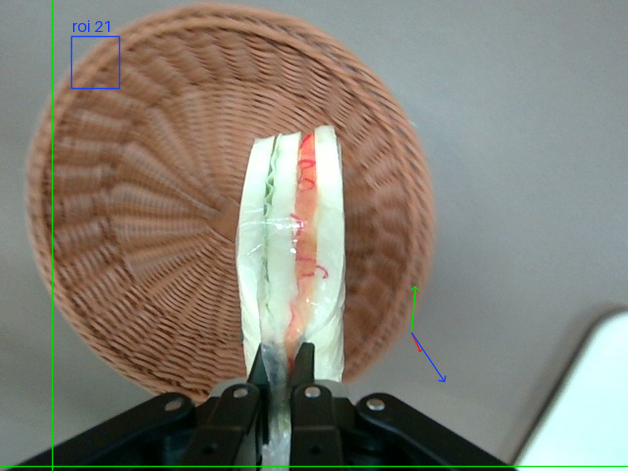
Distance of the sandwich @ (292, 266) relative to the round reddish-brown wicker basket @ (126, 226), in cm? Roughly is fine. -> ~21 cm
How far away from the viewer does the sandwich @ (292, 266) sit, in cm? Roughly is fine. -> ~16 cm
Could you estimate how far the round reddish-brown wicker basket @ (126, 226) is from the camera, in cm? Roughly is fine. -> ~32 cm
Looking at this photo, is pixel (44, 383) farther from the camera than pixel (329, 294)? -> Yes
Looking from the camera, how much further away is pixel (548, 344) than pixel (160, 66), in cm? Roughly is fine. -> ~7 cm
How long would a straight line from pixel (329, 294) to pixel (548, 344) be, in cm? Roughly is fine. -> ~27 cm
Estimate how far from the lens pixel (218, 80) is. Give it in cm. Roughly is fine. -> ~29 cm
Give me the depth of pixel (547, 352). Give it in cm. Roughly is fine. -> ~33 cm
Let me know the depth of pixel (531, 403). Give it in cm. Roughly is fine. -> ~34 cm
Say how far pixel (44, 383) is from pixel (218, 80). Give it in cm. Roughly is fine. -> ~34 cm
